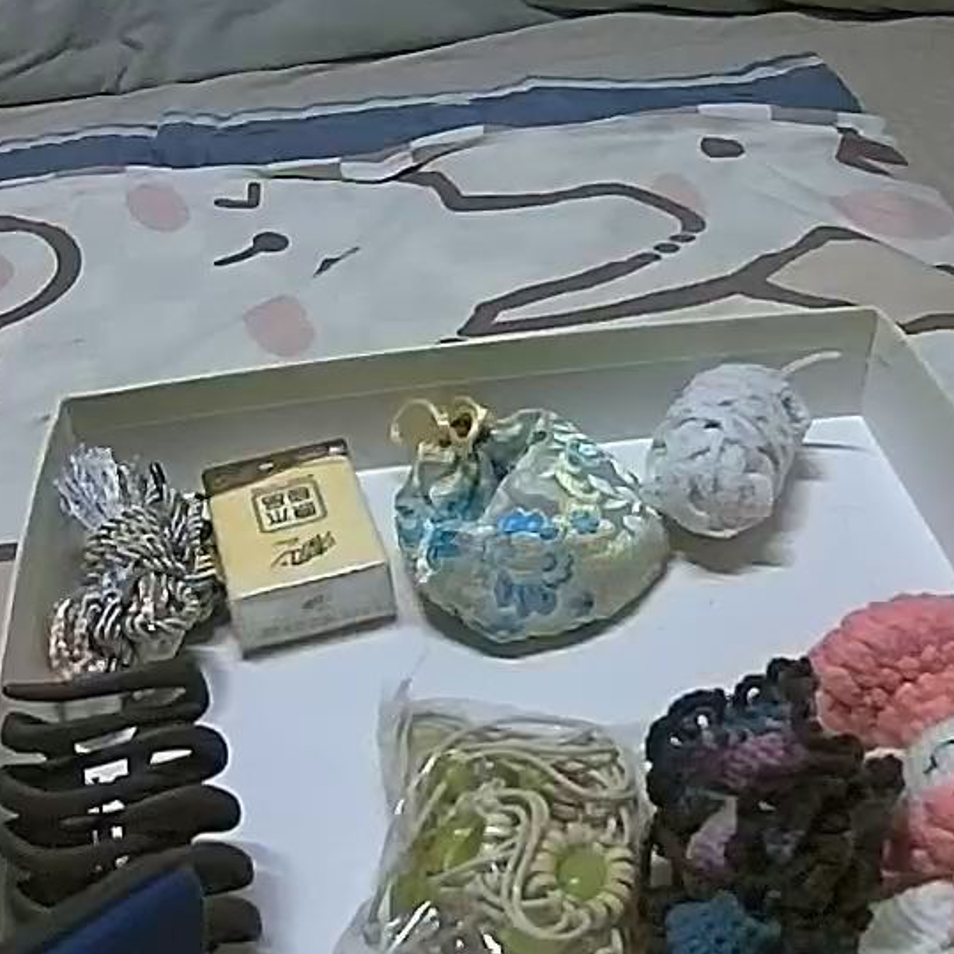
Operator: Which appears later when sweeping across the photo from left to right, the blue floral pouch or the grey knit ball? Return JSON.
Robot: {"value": "the grey knit ball"}
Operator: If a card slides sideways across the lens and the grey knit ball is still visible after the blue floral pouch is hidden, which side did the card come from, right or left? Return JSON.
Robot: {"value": "left"}
